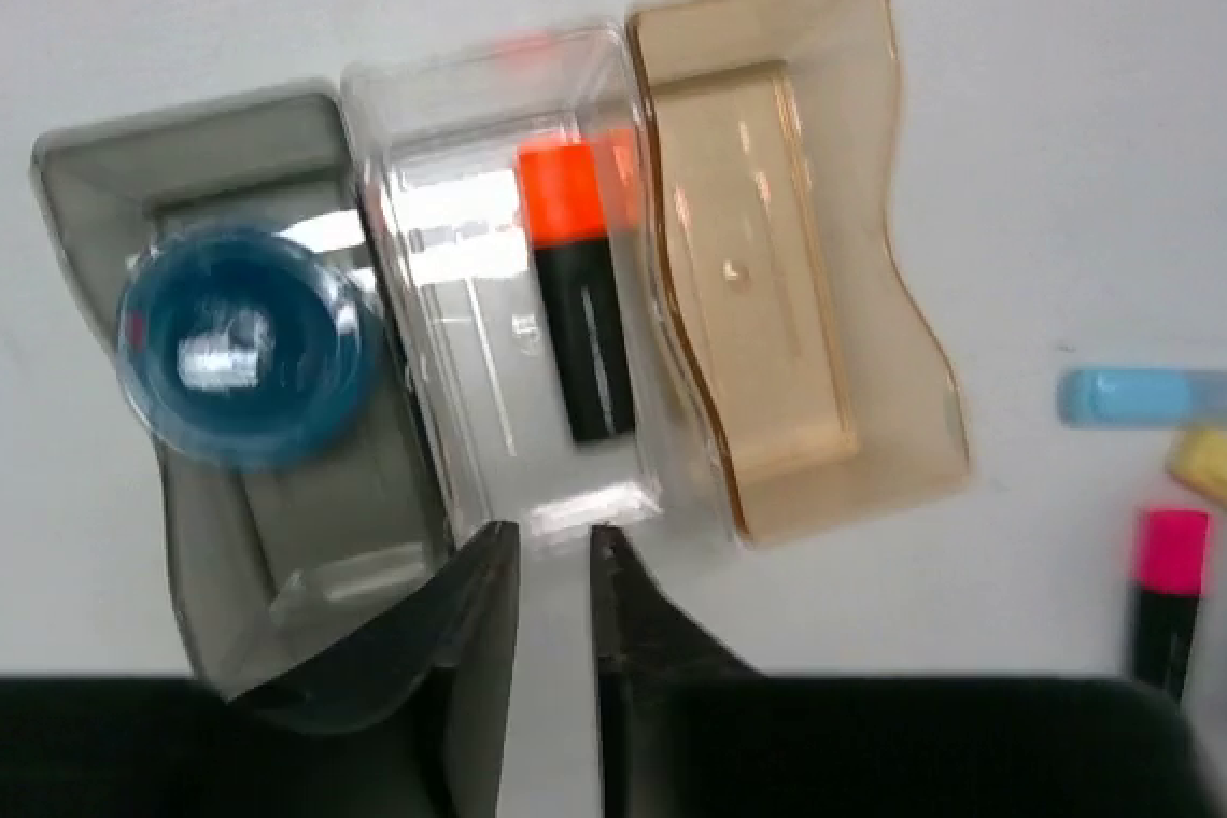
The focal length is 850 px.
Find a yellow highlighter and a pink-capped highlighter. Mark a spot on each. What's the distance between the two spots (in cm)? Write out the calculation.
Yellow highlighter: pixel (1208, 461), depth ~ 34.0 cm
Pink-capped highlighter: pixel (1174, 534), depth ~ 34.0 cm
Offset in the image plane ~ 3.3 cm
Depth offset = 34.0 - 34.0 = 0.0 cm
Total distance = sqrt(offset in the image plane**2 + depth offset**2) = sqrt(3.3**2 + 0.0**2) = 3.3 cm
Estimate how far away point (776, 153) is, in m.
0.307
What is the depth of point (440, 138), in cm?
28.8
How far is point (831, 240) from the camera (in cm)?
31.4
